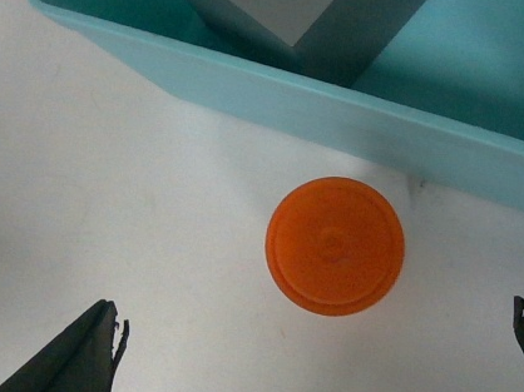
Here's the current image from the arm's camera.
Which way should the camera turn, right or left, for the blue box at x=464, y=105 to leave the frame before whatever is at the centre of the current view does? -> Left.
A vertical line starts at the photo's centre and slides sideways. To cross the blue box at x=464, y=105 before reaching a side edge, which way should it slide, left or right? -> Right.
